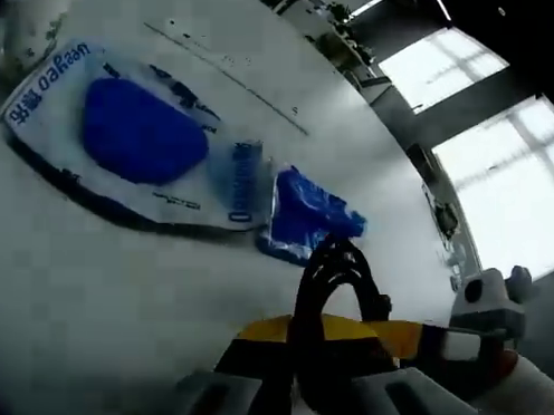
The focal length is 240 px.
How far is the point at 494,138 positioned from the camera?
1.625m

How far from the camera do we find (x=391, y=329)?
4.96 inches

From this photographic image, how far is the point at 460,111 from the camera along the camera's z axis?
1.994m

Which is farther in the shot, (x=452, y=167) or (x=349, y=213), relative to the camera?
(x=452, y=167)

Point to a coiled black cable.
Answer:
[334,278]

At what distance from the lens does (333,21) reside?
246.3 cm

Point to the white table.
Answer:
[76, 305]

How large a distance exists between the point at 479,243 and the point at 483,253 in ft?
0.344

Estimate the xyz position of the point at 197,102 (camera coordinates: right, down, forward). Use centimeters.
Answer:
(-7.4, -9.4, 18.9)

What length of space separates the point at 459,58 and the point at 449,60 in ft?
0.585

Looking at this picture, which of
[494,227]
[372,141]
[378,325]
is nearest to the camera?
[378,325]

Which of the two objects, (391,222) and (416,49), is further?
(416,49)

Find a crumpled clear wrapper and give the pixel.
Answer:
(37, 13)

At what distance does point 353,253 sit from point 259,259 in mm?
74

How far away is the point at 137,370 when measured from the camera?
8.7 centimetres

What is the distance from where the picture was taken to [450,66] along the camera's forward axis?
2257 mm

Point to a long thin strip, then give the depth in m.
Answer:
[226, 74], 0.255 m

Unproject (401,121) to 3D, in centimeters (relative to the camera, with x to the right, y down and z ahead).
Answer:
(73.4, -53.0, 121.0)

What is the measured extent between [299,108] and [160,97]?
246mm

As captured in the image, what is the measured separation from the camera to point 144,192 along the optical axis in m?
0.128

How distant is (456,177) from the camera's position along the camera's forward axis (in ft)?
6.284
